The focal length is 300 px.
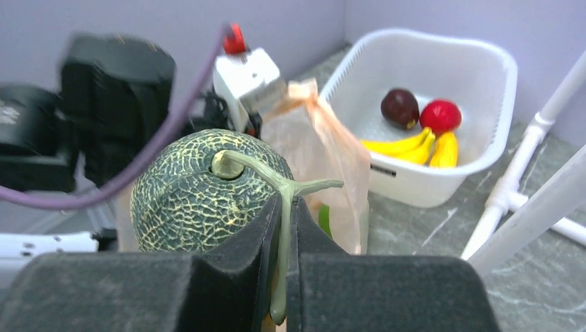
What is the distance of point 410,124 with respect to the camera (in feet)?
2.00

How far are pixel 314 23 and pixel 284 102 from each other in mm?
607

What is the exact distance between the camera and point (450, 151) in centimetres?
53.7

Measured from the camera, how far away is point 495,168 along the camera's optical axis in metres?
0.56

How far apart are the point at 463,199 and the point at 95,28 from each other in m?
0.69

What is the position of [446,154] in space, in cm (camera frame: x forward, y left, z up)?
(53.4, -26.5, 1.8)

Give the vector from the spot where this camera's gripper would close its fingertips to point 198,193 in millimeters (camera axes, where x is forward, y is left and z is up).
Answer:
(4, 45, 4)

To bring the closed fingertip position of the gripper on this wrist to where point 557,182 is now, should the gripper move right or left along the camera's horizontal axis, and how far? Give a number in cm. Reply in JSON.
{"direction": "right", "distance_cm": 19.4}

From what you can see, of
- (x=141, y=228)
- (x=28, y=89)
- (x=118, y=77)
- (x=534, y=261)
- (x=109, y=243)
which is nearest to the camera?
(x=141, y=228)

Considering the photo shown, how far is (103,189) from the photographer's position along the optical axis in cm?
23.8

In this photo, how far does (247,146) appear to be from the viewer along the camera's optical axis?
177 mm

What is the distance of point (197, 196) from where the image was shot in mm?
152

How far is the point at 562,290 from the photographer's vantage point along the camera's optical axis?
428 millimetres

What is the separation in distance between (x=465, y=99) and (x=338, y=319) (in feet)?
2.28

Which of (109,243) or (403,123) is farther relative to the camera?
(403,123)

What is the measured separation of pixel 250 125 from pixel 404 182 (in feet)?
0.97

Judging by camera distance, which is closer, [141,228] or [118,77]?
[141,228]

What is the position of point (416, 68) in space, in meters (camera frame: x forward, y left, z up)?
(0.650, -0.257, 0.210)

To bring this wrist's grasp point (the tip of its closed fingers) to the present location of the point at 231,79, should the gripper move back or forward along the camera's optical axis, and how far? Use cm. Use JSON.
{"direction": "forward", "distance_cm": 10.0}

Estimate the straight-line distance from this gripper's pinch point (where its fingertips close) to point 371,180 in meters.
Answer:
0.39

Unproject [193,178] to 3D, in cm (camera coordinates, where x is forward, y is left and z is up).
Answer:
(15.7, 5.5, -0.7)

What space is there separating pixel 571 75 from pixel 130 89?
2.089ft

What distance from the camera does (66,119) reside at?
215 millimetres

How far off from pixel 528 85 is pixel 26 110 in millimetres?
748

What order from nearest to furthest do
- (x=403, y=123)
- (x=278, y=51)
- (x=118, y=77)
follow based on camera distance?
(x=118, y=77) < (x=403, y=123) < (x=278, y=51)

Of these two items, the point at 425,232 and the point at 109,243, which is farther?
the point at 425,232

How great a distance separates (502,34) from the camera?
1.849 feet
